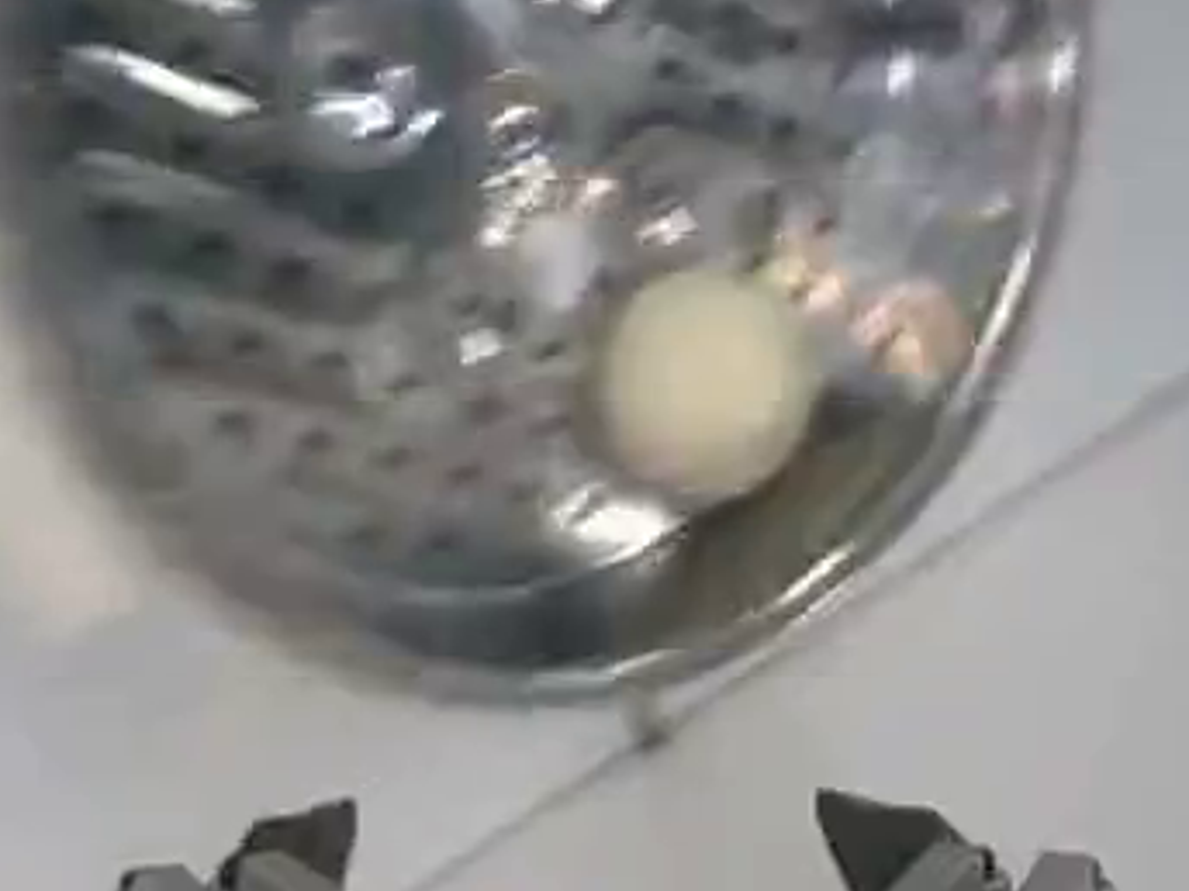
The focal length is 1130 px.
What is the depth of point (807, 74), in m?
0.34
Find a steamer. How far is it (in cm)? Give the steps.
Pixel: (364, 288)
Opposite edges: (39, 324), (1024, 324)
Size in the image = 1024 - 39 = 985 px
True size ≈ 26.8 cm
Depth = focal length * true size / size in the image = 1130 * 26.8 / 985 = 30.7 cm
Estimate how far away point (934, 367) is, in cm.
34.1
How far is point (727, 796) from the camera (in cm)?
57.3
